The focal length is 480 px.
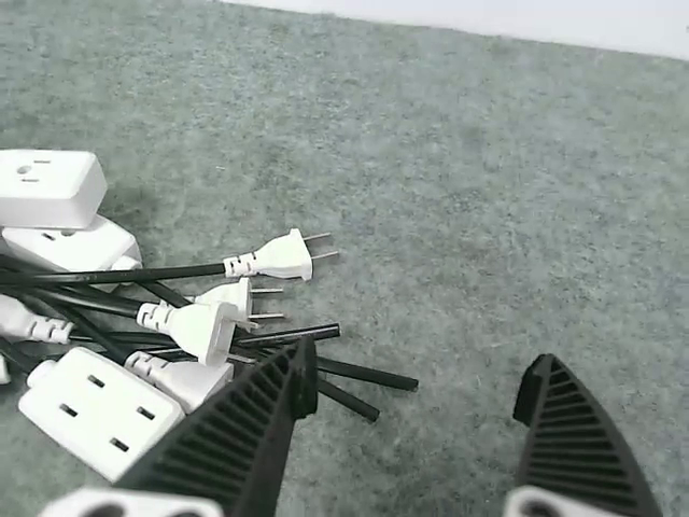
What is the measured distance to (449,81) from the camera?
0.313m

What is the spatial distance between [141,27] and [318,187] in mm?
176

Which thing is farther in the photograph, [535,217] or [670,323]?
[535,217]

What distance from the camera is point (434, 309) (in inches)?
8.50

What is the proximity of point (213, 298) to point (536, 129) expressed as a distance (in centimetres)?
21.4

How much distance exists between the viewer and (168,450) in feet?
0.276

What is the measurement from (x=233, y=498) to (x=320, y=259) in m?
0.151

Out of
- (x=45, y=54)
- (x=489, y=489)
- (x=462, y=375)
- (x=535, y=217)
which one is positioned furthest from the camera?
(x=45, y=54)

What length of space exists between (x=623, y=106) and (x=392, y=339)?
0.767 ft

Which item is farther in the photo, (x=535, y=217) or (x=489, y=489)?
(x=535, y=217)

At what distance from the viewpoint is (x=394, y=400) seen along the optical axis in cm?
19.1

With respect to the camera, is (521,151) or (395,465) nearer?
(395,465)

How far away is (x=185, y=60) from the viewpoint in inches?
11.82

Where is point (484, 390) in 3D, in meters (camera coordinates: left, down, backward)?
(-0.053, 0.053, -0.197)

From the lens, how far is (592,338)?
214 mm

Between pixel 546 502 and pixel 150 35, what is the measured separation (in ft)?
1.111

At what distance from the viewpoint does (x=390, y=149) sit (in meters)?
0.272

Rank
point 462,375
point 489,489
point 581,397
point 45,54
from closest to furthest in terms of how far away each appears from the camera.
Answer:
point 581,397, point 489,489, point 462,375, point 45,54

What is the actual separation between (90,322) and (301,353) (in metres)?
0.119

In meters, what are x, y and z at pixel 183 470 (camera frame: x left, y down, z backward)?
(0.028, 0.035, -0.081)

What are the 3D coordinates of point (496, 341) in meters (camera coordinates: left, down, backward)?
(-0.061, 0.036, -0.209)

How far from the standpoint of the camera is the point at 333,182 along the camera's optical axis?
0.834 ft

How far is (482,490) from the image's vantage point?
17.5 cm
